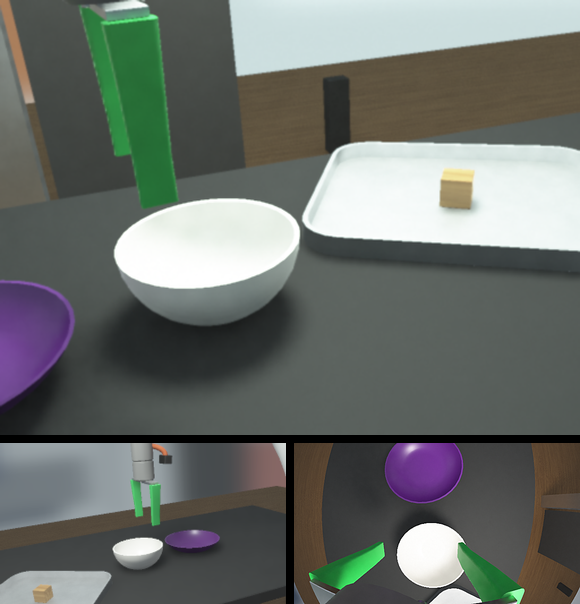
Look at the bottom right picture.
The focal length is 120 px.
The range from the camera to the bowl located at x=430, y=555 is 28.4 centimetres.
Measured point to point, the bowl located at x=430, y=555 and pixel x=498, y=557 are 18.0 centimetres apart.
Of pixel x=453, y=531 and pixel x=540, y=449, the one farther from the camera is pixel x=540, y=449.
